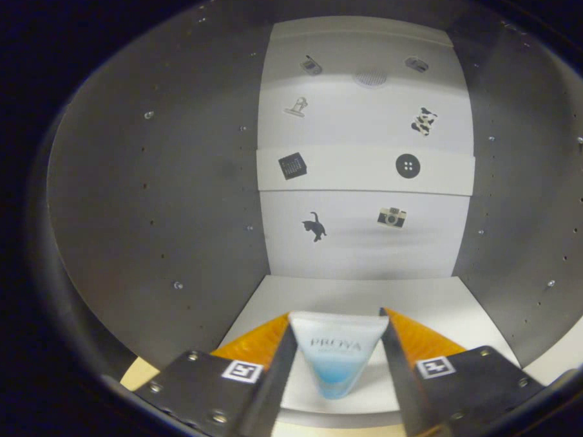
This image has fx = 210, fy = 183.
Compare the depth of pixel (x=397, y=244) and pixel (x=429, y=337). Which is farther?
pixel (x=397, y=244)
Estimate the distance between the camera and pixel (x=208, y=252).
~210 millimetres
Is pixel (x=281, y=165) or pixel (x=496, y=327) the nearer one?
pixel (x=496, y=327)
